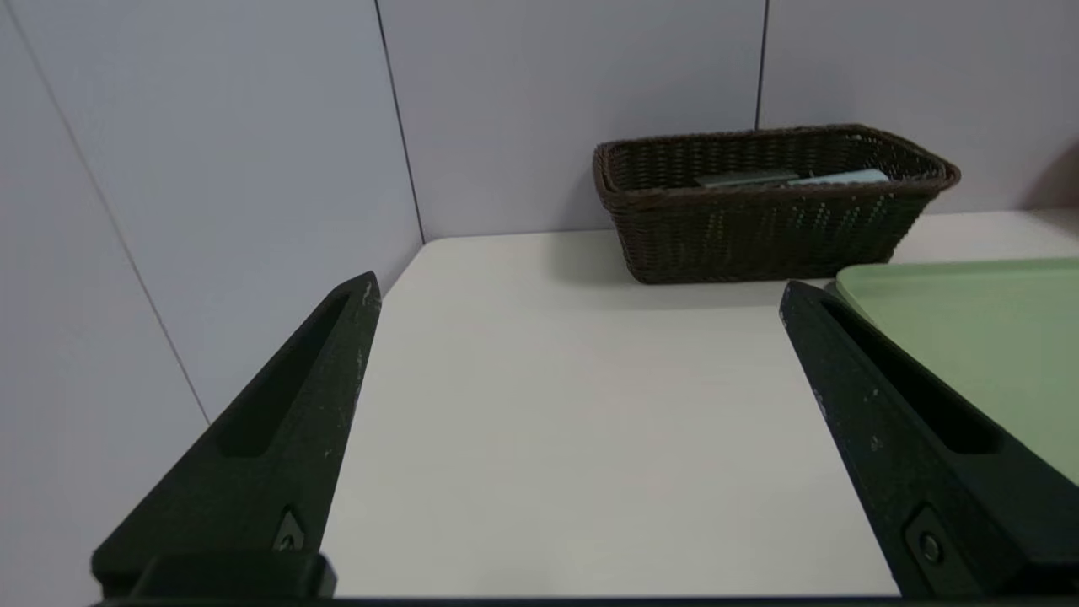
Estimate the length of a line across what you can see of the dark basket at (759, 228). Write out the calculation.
Real span ≈ 25.9 cm
Edges: (610, 214), (938, 194)
Span in the image = √((938 - 610)² + (214 - 194)²) = 329 px
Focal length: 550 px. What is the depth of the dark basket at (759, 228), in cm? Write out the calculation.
Distance from the camera = focal length × real span / span in the image = 550 × 25.9 / 329 = 43.3 cm
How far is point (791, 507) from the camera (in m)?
0.28
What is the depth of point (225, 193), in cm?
34.3
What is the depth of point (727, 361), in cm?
40.0
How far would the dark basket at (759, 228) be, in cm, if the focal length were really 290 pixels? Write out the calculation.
Distance from the camera = focal length × real span / span in the image = 290 × 25.9 / 329 = 22.8 cm
